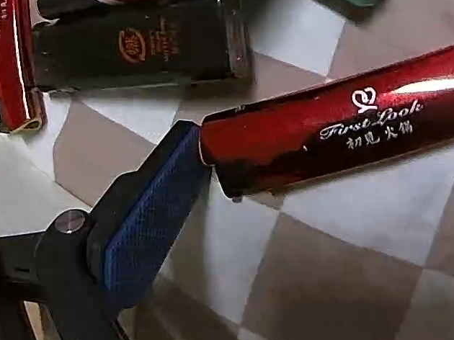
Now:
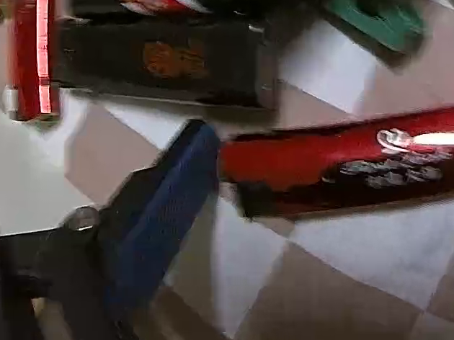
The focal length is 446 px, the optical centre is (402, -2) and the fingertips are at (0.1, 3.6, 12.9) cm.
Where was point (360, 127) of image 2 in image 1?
[334, 90]
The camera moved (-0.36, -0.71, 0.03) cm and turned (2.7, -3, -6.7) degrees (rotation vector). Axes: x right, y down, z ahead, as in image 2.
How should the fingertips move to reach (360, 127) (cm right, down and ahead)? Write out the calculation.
Same point in image 1: (334, 90)
Lens distortion: too large to triangulate
Estimated depth ≈ 10.3 cm
Right of the camera = (x - centre x) · depth / focal length = (360 - 402) · 10.3 / 446 = -1.0 cm
Down from the camera = (y - centre y) · depth / focal length = (127 - (-2)) · 10.3 / 446 = 3.0 cm
Offset = (right, down, depth) - fingertips = (-1.0, 3.0, 10.3) - (0.1, 3.6, 12.9) = (-1.1, -0.6, -2.6) cm
Between the fingers? maybe
